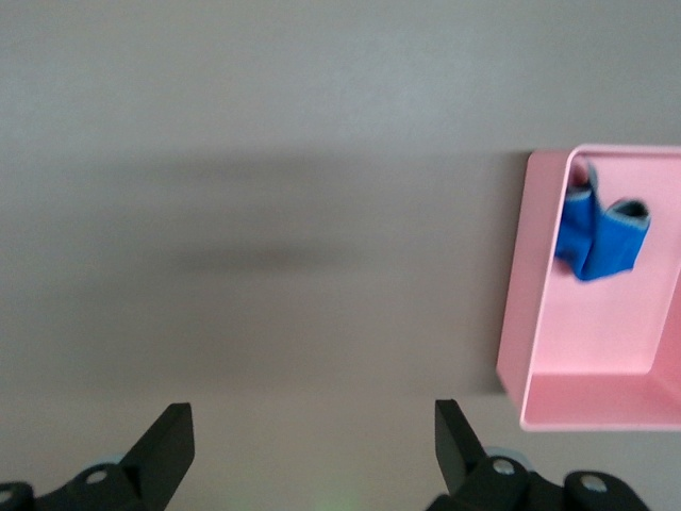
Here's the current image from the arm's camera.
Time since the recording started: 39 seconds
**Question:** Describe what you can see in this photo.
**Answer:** A pink container sits at the right on a plain grey surface, with a soft blue item inside it. Two black gripper fingers reach in from the bottom edge, and a soft shadow falls across the surface.

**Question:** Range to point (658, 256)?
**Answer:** 52.3 centimeters.

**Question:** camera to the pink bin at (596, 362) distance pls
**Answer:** It's 56.9 centimeters away.

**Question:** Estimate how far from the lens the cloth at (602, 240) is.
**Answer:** Estimated at 44.8 centimeters.

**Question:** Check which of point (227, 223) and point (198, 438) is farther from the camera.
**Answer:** It would be point (198, 438).

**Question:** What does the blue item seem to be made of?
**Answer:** It seems to be made of fabric.

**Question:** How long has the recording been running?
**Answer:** 39 seconds

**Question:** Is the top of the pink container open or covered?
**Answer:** Open

